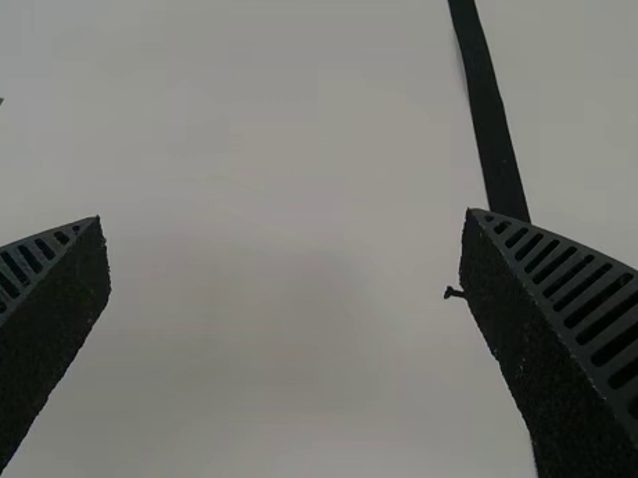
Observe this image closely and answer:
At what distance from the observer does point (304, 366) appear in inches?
11.25

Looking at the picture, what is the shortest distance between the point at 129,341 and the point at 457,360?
0.175 m

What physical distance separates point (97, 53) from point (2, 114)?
93mm

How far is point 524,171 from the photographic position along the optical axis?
366 mm

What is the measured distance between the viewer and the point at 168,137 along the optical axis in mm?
387

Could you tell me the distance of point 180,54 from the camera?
17.53 inches

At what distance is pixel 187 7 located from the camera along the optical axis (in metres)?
0.487

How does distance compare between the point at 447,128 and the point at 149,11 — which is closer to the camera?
the point at 447,128

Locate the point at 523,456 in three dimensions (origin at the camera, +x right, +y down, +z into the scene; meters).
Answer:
(0.097, 0.103, 0.258)

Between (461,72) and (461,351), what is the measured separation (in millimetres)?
240

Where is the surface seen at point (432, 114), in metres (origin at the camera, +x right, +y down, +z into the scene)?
(0.083, -0.092, 0.401)

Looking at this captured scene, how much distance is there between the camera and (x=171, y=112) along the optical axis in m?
0.403

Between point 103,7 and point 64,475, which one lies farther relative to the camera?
point 103,7

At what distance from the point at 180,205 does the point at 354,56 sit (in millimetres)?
197

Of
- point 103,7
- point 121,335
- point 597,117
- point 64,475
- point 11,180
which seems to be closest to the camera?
point 64,475

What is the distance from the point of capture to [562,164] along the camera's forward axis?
0.370 m

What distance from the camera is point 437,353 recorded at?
28.9cm

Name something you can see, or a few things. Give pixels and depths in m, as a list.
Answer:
- black strip (484, 96): 0.411 m
